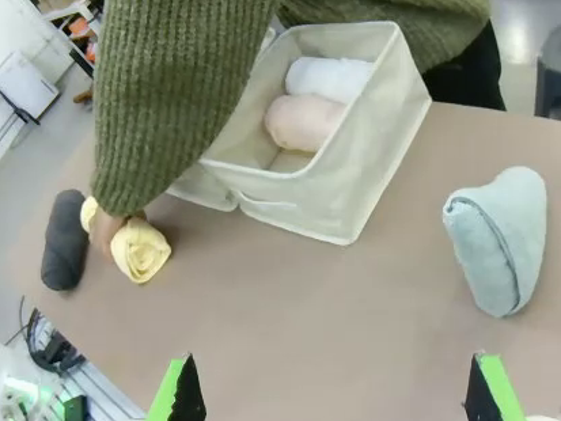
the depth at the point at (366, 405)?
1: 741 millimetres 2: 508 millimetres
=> 2
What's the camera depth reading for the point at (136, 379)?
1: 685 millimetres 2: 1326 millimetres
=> 1
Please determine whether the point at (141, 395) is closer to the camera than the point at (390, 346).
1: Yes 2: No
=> 2
